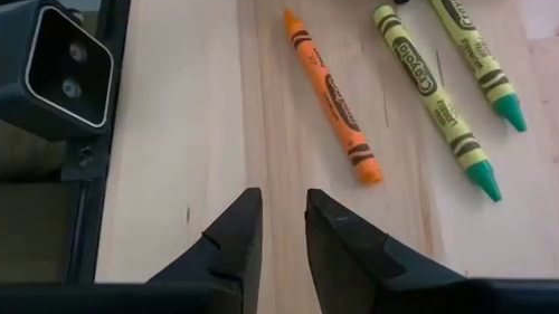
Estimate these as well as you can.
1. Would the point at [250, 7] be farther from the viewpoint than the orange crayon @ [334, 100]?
Yes.
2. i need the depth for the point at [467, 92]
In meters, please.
Roughly 0.148m.
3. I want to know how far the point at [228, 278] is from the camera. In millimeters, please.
It's roughly 59mm from the lens.
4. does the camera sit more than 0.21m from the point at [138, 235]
No.
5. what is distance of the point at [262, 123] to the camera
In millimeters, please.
Looks like 161mm.
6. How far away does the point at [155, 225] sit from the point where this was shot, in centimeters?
Maybe 15.6cm.
